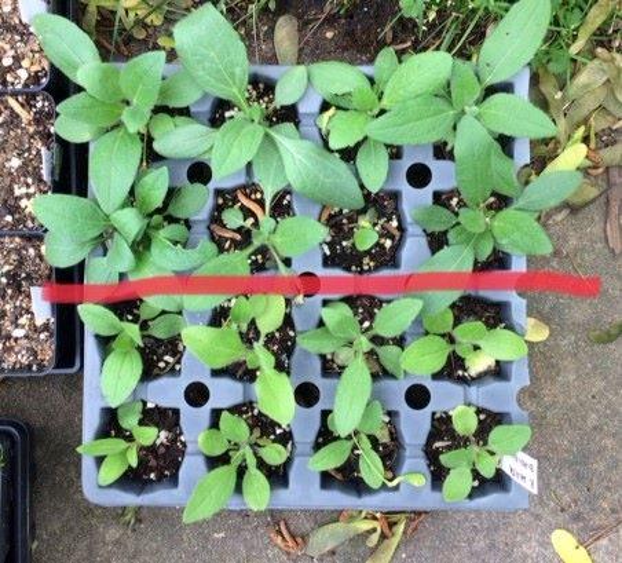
How wide is the gray plastic seedling tray from the gripper's point of view (millimetres)? Return JSON.
=> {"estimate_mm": 286}
In the real world, how long is the green seedling at (125,229) (millimetres)? Return JSON.
=> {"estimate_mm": 97}
how long is the broad green leaf at (318,174)
(Unit: millimetres) Return JSON.
=> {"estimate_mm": 66}
Planning a pinch grasp: is the broad green leaf at (318,174) narrower than the 50 mm finger gap? Return JSON.
=> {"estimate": true}
